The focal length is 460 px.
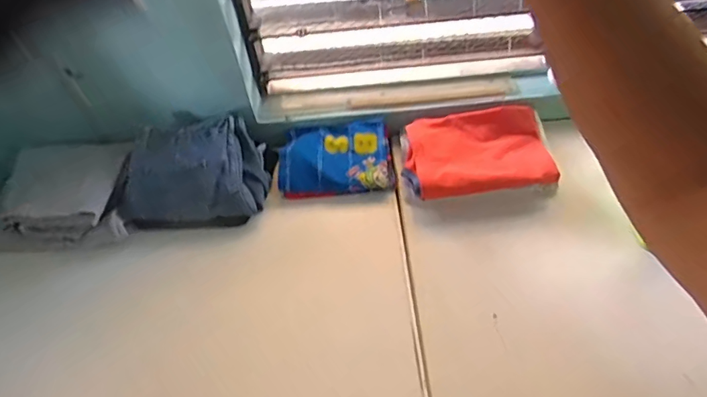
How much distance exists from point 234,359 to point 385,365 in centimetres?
27.4

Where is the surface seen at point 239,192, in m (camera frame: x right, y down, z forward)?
(-0.202, -0.010, 0.807)

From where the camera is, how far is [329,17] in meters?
1.087

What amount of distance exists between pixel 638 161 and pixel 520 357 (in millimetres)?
537

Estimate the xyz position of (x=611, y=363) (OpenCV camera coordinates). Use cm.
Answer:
(35.3, 22.6, 62.4)

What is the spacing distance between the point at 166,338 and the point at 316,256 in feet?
0.976

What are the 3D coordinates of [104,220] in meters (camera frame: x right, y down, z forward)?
(-0.436, 0.039, 0.798)

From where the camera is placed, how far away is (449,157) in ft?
2.693

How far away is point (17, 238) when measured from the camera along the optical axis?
0.803m

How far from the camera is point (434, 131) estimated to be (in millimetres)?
862

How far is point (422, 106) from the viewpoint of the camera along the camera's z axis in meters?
0.895

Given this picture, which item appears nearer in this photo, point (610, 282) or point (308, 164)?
point (610, 282)

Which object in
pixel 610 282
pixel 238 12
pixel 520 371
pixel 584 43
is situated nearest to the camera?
pixel 584 43

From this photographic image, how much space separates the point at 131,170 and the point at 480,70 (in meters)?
0.697

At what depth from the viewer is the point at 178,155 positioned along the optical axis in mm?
825

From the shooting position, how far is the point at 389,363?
83.1 centimetres

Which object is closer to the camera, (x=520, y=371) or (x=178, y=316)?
(x=520, y=371)

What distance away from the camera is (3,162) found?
87.0 centimetres

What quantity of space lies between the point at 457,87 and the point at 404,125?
0.129 meters

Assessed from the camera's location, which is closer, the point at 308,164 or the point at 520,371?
the point at 520,371

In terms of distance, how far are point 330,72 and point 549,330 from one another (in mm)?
665

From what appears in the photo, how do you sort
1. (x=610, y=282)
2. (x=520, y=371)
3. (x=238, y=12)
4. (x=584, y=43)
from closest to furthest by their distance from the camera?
1. (x=584, y=43)
2. (x=610, y=282)
3. (x=520, y=371)
4. (x=238, y=12)

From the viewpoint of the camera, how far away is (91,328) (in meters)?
0.764
